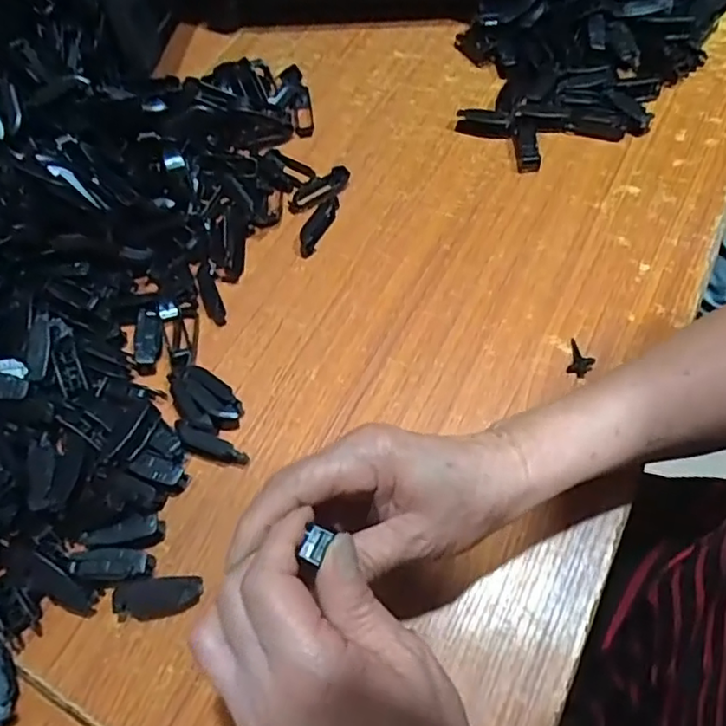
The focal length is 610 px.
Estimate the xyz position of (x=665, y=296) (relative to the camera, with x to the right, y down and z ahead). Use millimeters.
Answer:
(212, -46, 431)

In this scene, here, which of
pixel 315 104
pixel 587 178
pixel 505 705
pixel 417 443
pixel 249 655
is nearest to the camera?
pixel 249 655

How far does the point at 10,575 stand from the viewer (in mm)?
374

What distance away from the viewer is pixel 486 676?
332mm

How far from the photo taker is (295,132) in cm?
55.6

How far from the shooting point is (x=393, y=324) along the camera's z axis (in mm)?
447

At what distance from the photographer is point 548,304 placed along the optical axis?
44.3cm

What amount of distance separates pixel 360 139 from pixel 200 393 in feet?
0.91

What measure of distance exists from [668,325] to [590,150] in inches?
6.92

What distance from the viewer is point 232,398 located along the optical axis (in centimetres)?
41.8

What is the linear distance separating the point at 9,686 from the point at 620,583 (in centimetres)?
39.7

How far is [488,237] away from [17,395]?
0.35 metres

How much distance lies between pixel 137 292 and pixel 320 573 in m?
0.32

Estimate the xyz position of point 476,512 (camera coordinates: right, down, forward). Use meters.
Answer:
(0.053, 0.071, 0.290)

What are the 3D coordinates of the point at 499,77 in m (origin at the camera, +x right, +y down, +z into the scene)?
(0.125, -0.261, 0.562)

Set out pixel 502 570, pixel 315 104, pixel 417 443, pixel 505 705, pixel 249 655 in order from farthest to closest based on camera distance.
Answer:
pixel 315 104, pixel 502 570, pixel 505 705, pixel 417 443, pixel 249 655

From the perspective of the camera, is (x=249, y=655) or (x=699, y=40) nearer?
(x=249, y=655)

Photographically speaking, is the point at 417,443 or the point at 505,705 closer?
the point at 417,443

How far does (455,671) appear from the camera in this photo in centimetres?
33.4

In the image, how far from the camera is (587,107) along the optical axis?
50.9 centimetres

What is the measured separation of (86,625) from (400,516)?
0.708ft

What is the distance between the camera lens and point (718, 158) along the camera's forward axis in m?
0.48
